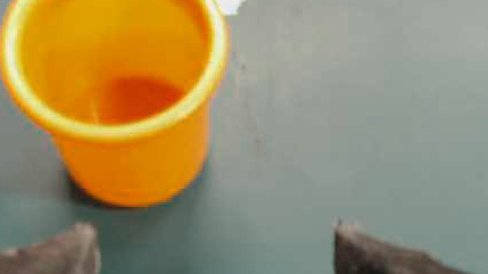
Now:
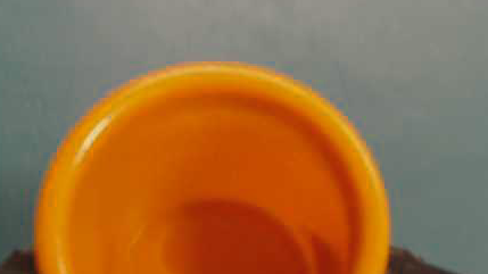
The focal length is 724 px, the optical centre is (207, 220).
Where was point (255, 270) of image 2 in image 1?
out of view
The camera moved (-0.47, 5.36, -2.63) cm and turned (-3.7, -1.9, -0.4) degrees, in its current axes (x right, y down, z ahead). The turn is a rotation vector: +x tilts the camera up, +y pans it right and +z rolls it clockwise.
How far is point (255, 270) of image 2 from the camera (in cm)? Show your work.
Same point in image 1: out of view, so can't triangulate
Depth by eye ≈ 15.5 cm
